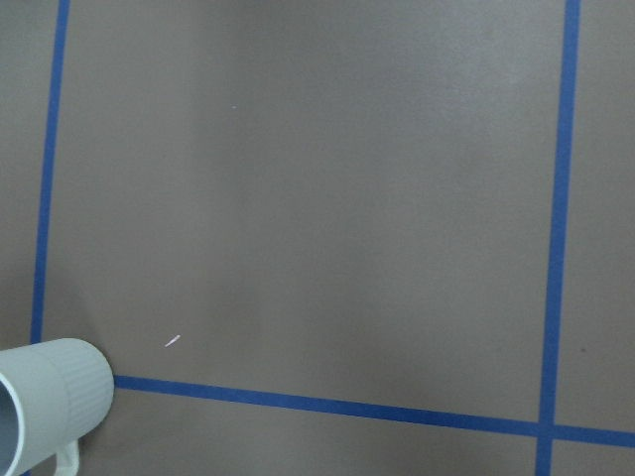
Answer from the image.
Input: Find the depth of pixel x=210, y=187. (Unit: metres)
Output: 0.356m
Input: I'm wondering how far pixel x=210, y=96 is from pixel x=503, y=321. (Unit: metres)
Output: 0.275m
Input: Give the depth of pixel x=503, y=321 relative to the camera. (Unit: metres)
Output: 0.319m
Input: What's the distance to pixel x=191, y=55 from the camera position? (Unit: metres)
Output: 0.363m
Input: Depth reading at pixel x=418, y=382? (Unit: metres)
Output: 0.326m
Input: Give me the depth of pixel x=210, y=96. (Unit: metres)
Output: 0.359m
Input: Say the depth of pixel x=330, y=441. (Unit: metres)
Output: 0.333m
